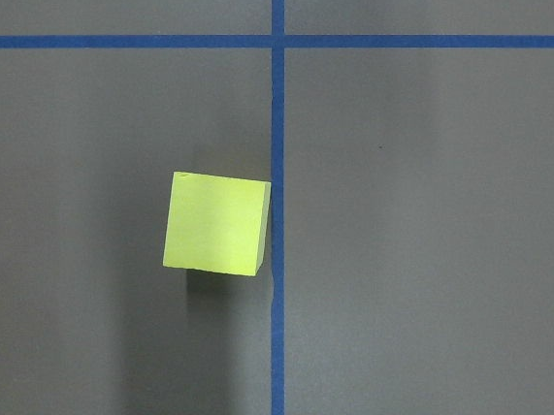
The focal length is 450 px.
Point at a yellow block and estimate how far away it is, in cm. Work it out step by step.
Pixel: (217, 213)
Edges: (211, 270), (222, 178)
Span in pixels = √((222 − 211)² + (270 − 178)²) = 93 px
Real span ≈ 6.0 cm
Distance from the camera = focal length × real span ÷ span in pixels = 450 × 6.0 ÷ 93 = 29.0 cm
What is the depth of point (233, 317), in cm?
35.1
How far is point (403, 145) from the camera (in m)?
0.354
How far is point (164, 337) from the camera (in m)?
0.350
